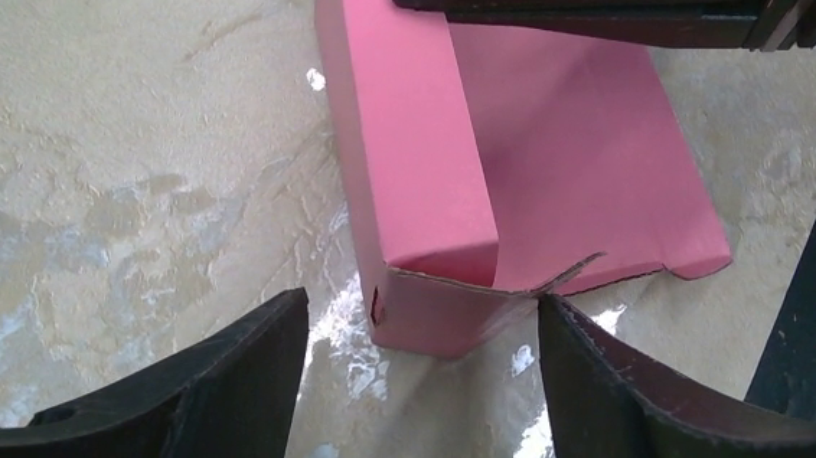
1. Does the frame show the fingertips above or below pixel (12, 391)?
Above.
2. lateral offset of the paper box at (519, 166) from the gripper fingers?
Right: 3 cm.
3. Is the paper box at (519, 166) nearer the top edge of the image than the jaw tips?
Yes.
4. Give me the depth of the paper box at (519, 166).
21 cm.
